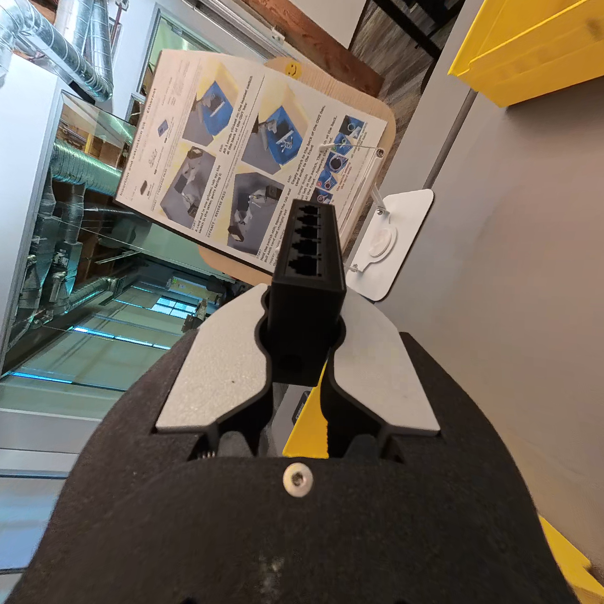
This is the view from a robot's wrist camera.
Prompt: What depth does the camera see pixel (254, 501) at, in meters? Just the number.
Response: 0.046

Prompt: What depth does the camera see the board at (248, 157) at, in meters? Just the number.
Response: 0.405

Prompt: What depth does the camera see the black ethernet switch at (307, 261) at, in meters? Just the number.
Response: 0.093

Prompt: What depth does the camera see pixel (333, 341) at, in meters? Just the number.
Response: 0.102

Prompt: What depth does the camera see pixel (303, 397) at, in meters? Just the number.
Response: 0.513

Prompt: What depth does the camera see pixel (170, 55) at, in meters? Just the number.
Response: 0.443

